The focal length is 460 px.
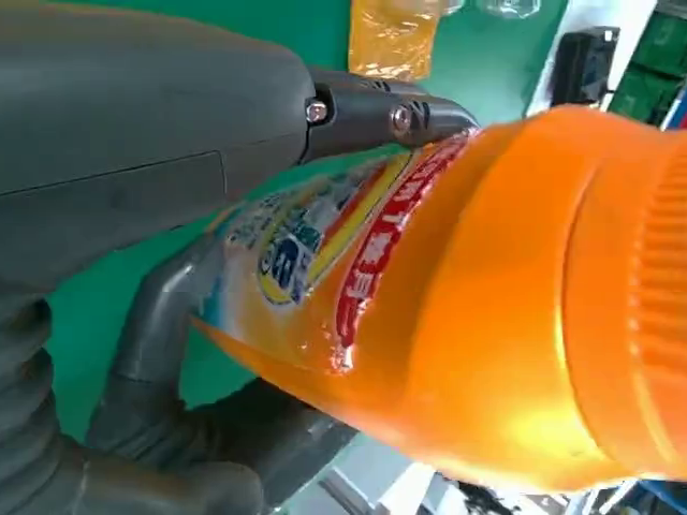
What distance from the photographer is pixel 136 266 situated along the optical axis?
1.094 feet

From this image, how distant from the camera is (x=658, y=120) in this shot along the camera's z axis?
2.07m

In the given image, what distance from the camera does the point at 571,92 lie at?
2.424ft

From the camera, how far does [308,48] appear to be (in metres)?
0.36

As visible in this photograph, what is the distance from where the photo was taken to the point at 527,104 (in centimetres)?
75.2
